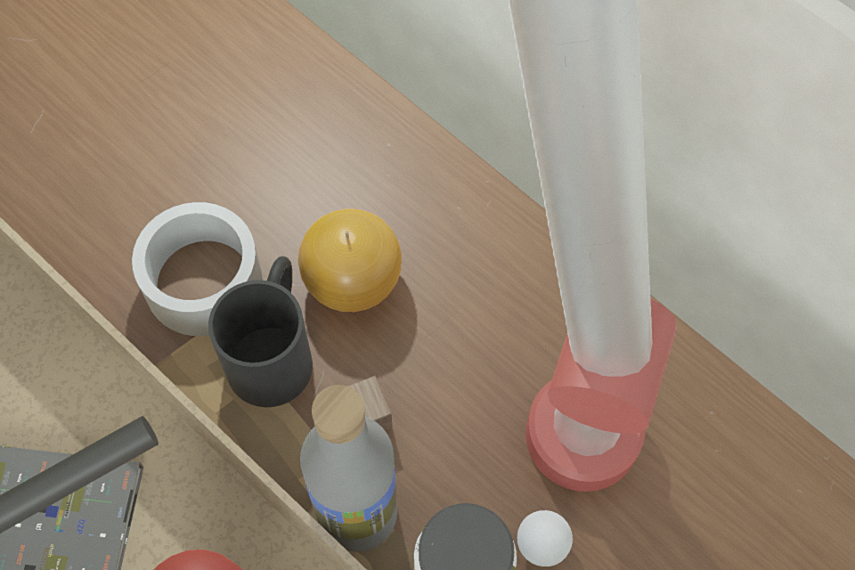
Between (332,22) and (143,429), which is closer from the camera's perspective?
(143,429)

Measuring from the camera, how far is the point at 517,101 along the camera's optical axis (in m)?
1.16

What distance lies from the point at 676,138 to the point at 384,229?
273mm

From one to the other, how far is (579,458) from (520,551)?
0.269 ft

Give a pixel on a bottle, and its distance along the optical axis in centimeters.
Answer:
(349, 470), 71.9 centimeters

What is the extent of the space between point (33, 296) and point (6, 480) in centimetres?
15.8

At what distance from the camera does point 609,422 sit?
2.492ft

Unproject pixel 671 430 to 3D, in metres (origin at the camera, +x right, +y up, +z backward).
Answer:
(0.188, -0.113, -0.911)

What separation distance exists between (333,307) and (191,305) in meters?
0.11

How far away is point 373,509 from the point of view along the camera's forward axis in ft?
2.55

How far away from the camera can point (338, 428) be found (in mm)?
667

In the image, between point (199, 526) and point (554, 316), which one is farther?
point (554, 316)

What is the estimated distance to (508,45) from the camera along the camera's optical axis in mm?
1097

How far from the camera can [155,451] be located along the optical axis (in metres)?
0.90

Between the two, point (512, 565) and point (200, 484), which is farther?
point (200, 484)

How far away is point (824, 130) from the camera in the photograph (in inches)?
33.76

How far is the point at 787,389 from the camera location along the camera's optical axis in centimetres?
116.1

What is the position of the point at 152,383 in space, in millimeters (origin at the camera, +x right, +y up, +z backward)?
(-206, -74, -886)
